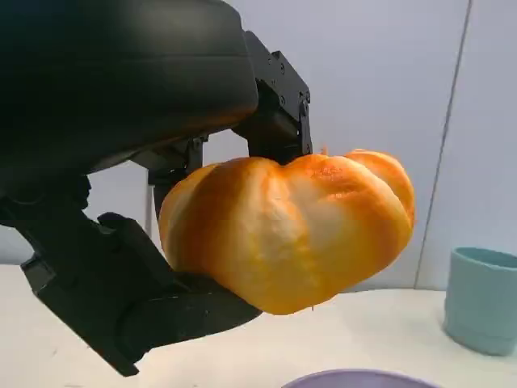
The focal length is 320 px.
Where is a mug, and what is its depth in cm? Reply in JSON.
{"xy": [481, 300], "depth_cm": 31.9}
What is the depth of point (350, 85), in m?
0.381
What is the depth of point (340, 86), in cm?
38.0
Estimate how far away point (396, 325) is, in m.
0.379
